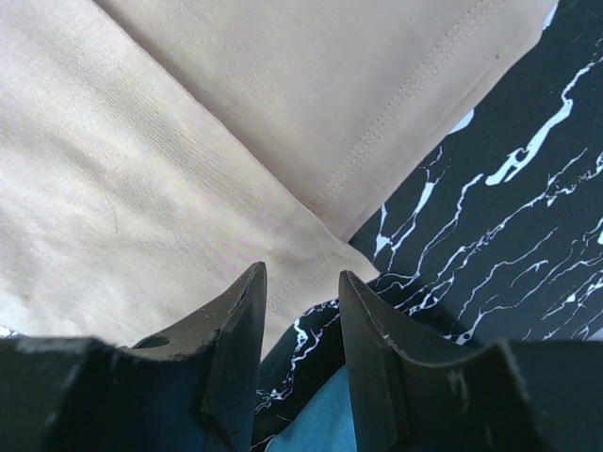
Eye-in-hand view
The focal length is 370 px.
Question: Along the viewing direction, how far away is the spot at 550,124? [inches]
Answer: 6.9in or so.

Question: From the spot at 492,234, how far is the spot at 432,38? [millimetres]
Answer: Somewhere around 115mm.

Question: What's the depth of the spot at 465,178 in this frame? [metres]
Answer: Looks like 0.180m.

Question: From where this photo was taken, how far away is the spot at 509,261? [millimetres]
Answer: The depth is 221mm.

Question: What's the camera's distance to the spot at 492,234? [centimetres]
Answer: It's about 20.6cm away.

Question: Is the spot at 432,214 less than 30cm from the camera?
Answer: Yes.

